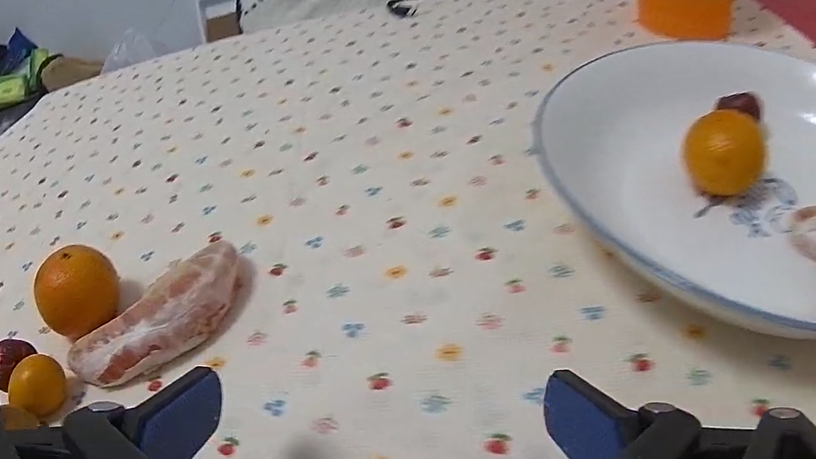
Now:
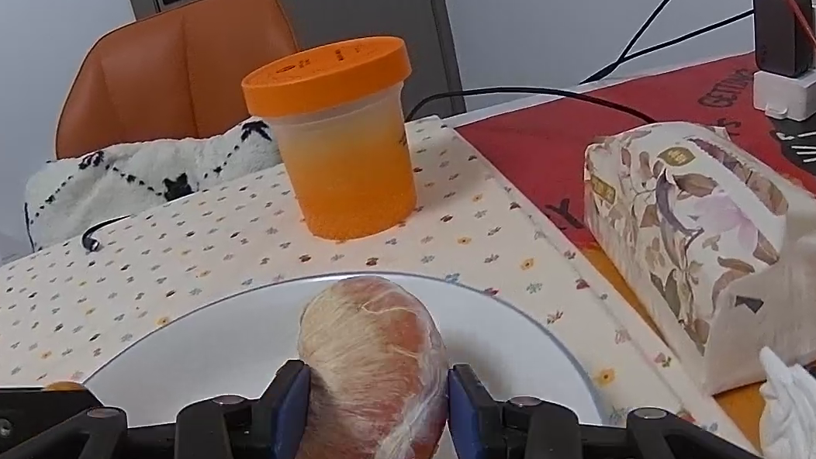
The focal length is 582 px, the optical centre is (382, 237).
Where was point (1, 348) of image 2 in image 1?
[336, 80]
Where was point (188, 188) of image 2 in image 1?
[422, 0]
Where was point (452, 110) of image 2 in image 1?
out of view
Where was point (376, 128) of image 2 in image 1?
out of view
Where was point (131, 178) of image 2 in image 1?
out of view
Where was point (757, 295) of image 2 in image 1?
out of view
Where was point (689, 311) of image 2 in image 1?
out of view
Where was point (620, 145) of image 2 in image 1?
out of view
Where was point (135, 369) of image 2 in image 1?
[601, 77]
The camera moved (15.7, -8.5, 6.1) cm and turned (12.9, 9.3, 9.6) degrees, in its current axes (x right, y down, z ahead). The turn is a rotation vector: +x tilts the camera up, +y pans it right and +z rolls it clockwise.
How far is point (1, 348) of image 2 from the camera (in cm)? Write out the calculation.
In image 1: (336, 80)
Lens distortion: too large to triangulate
Depth by eye ~ 33.2 cm
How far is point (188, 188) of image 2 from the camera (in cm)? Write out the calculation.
In image 1: (422, 0)
Lens distortion: too large to triangulate
Depth by eye ~ 79.4 cm
